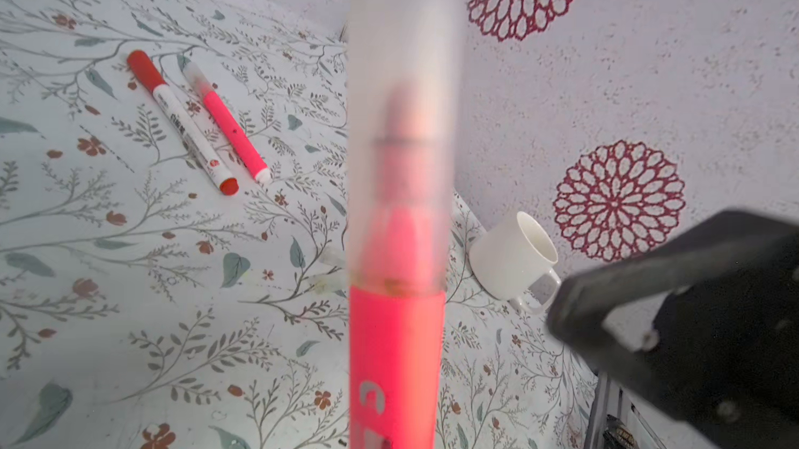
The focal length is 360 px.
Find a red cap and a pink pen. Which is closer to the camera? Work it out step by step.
Red cap: pixel (138, 61), depth ~ 31.3 cm
Pink pen: pixel (195, 76), depth ~ 35.0 cm
Depths: 31.3 < 35.0
Answer: red cap
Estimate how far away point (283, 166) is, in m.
0.378
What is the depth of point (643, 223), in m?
0.543
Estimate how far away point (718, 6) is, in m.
0.444
